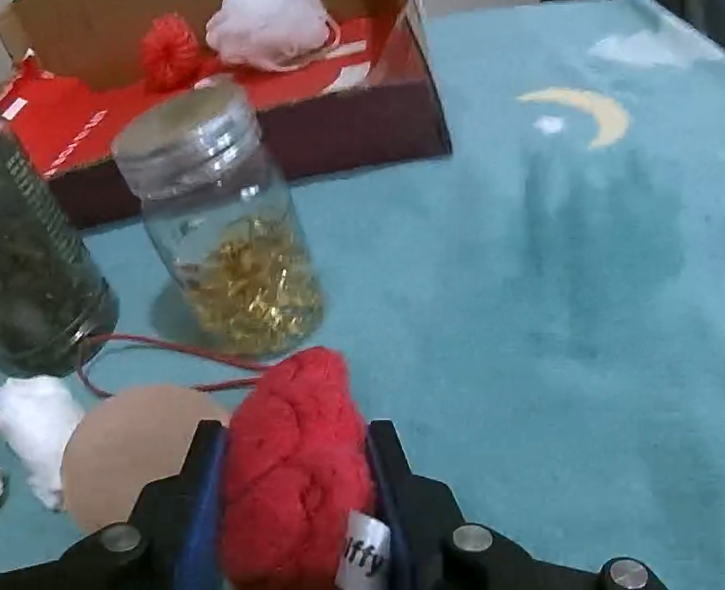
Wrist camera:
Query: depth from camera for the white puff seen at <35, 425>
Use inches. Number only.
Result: 5.6
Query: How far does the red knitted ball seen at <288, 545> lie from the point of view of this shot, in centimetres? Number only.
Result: 8.8
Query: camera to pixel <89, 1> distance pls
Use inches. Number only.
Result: 15.3
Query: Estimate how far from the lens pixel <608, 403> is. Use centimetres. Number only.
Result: 12.9
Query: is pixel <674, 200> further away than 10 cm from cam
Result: yes
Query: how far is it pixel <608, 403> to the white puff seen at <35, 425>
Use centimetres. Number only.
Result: 17.0
